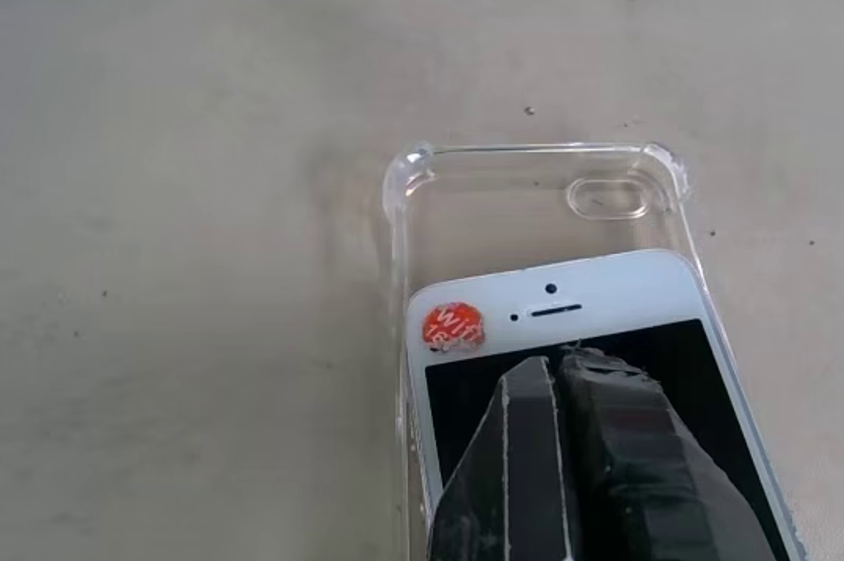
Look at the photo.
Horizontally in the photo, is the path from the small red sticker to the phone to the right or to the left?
right
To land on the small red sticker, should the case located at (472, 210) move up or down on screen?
down
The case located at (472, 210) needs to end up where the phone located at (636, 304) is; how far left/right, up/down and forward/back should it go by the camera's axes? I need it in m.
right 0.030, down 0.019 and back 0.011
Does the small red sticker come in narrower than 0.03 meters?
Yes
